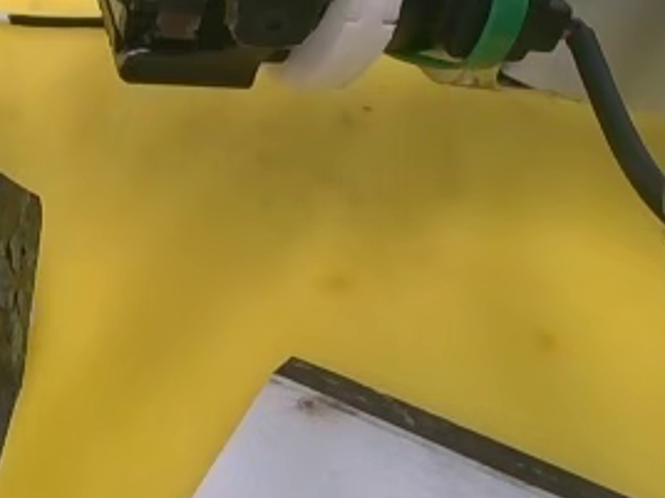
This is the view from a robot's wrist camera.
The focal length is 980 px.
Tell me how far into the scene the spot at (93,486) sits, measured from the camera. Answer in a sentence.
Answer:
It's 18.6 cm away.
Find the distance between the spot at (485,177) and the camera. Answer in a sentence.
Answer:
That's 25.8 cm.
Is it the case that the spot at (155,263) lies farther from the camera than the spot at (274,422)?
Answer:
yep
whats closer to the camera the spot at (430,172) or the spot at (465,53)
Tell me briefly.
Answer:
Closer: the spot at (465,53)
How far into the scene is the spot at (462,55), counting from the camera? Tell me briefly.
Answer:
18.7 cm, roughly.
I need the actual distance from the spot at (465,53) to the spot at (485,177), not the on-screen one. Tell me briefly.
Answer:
Around 7.5 cm, point to point.
